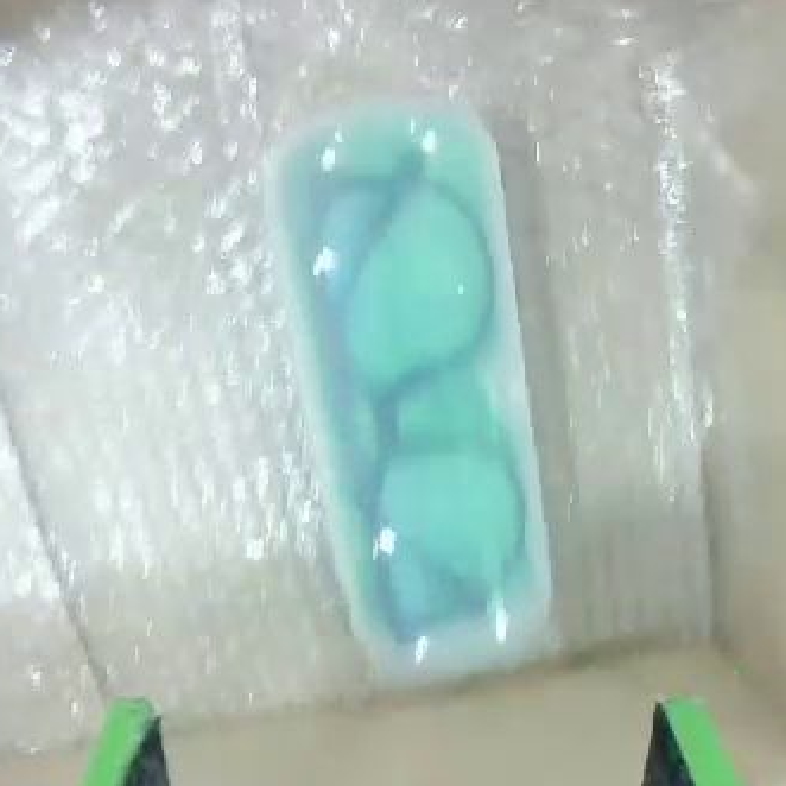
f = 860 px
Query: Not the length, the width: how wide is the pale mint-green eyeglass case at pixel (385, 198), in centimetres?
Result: About 5.9 cm
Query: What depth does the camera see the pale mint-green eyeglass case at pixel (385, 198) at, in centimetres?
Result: About 20.7 cm
